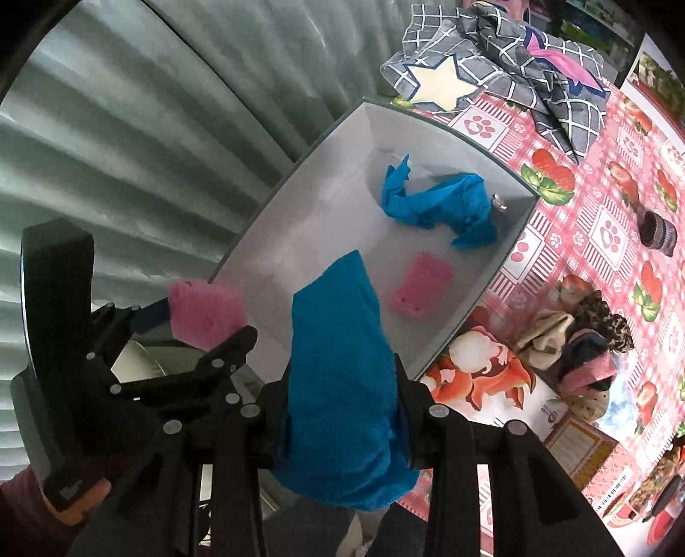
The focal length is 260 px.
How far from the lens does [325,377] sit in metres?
0.09

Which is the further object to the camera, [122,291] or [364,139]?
[122,291]

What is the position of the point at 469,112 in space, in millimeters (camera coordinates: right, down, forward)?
(178, -258, 284)

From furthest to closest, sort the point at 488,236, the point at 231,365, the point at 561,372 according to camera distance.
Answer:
1. the point at 488,236
2. the point at 561,372
3. the point at 231,365

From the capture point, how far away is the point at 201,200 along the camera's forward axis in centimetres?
61.1

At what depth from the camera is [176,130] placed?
41.5 centimetres

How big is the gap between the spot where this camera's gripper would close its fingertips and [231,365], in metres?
0.07

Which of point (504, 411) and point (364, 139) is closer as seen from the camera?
point (504, 411)

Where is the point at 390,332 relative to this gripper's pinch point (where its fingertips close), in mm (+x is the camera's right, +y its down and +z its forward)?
(48, 6, 149)

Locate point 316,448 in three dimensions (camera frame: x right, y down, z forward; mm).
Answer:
(-9, 50, 75)

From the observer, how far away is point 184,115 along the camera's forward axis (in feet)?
1.31

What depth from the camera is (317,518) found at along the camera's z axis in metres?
0.31

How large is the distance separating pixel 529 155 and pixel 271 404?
395 mm

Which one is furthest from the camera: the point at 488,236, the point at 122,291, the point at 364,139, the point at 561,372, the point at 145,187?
the point at 122,291

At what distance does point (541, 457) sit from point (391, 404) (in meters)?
0.05

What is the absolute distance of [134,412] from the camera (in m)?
0.09

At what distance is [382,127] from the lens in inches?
9.93

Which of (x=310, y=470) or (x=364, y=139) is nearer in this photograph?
(x=310, y=470)

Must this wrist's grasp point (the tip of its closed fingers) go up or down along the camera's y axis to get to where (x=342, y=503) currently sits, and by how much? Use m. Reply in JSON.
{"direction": "down", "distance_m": 0.046}

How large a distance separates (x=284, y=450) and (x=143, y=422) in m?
0.08

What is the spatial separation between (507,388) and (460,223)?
17.2cm

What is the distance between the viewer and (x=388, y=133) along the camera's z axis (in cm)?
25.6

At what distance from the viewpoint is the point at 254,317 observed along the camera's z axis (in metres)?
0.32

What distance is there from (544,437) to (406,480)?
0.20 meters

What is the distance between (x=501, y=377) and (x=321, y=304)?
18.4 centimetres

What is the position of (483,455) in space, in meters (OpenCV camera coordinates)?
(0.043, 0.050, 0.061)

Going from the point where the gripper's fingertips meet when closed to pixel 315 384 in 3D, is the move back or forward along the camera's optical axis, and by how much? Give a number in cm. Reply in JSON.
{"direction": "back", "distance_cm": 4.4}
